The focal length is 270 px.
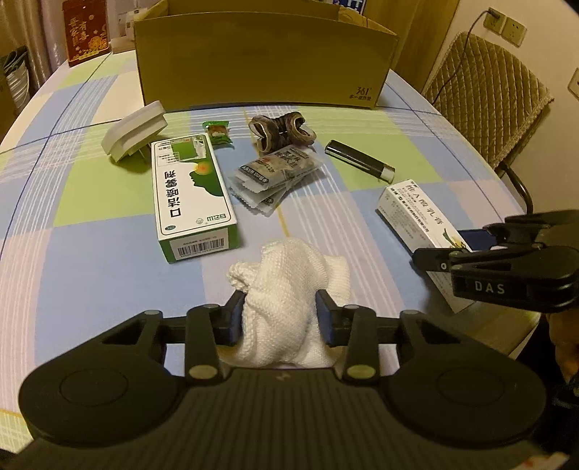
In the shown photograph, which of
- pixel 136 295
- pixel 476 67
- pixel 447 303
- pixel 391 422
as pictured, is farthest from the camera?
pixel 476 67

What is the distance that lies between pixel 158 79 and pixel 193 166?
0.535 ft

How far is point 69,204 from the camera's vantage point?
206mm

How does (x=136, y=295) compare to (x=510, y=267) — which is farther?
(x=136, y=295)

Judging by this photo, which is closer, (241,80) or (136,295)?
(136,295)

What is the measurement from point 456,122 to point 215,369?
102.7cm

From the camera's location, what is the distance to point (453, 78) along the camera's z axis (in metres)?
0.711

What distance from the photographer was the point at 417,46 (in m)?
0.750

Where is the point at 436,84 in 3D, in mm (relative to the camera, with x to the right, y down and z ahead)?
(575, -542, 783)

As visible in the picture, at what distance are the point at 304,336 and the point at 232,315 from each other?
0.043 meters

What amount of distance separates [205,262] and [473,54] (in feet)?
3.358

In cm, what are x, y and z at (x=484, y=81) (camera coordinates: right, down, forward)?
(66.6, -48.7, 60.1)

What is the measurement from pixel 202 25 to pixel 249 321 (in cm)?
29.7

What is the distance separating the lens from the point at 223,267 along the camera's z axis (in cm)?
19.6

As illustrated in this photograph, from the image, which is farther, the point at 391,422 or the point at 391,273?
the point at 391,273

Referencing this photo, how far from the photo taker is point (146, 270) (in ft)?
0.605

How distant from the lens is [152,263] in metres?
0.188

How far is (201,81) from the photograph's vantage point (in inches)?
11.37

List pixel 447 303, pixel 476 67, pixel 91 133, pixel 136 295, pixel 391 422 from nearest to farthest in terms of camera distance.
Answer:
pixel 391 422 < pixel 136 295 < pixel 447 303 < pixel 91 133 < pixel 476 67

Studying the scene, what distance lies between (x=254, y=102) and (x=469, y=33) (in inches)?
34.67

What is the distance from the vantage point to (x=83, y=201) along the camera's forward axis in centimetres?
21.1

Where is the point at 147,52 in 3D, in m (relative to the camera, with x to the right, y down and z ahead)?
(-0.155, -0.203, 0.234)

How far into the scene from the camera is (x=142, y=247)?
19.5cm
